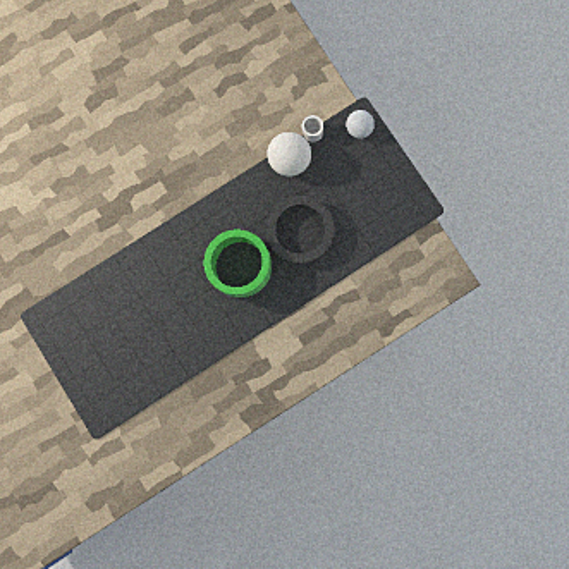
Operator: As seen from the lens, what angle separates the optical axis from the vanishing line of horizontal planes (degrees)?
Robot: 82
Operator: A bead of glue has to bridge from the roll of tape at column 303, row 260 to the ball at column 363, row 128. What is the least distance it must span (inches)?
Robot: 5
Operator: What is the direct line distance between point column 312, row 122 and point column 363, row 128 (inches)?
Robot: 3
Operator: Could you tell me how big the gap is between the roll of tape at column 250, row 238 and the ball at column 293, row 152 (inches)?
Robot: 4
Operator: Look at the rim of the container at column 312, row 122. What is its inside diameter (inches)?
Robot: 1
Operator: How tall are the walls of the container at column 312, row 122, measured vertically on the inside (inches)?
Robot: 1
